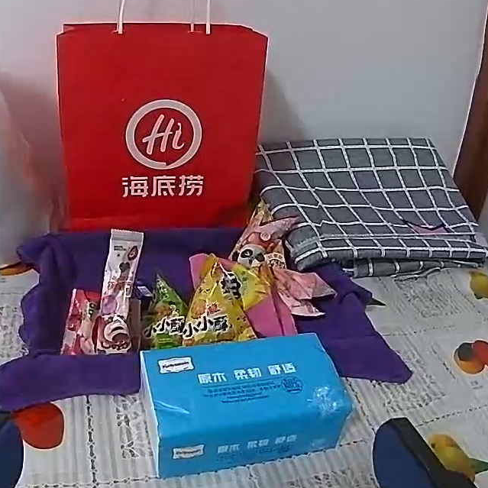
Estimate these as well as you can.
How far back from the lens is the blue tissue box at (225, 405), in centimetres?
33.4 centimetres
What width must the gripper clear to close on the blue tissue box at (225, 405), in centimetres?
9.9 centimetres
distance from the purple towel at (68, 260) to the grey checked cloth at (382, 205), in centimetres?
43.4 centimetres
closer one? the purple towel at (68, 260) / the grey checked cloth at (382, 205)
the purple towel
